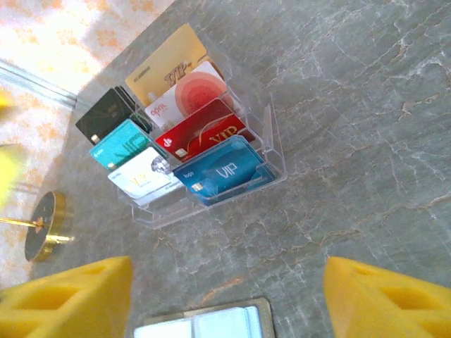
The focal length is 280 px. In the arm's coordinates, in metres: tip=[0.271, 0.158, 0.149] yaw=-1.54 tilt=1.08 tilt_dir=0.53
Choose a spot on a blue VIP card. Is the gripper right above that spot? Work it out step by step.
Blue VIP card: pixel (229, 165)
Where the gripper would land: (361, 281)
Error right in the picture ≈ -0.083 m
Error up in the picture ≈ 0.098 m
Picture right, in the arm's axes = (cos(yaw), sin(yaw)) = (cos(-1.54), sin(-1.54)) = (0.031, -1.000)
Picture up, in the arm's axes = (-sin(yaw), cos(yaw)) = (1.000, 0.031)
Move = error right × picture right + error up × picture up = -0.083 × (0.031, -1.000) + 0.098 × (1.000, 0.031) = (0.095, 0.086) m
Target = tip + move = (0.271, 0.158) + (0.095, 0.086) = (0.366, 0.244) m
Length of the move = √(0.095² + 0.086²) = 0.128 m
Lined up (within 0.02 m)? 0.128 ≥ 0.02, so no
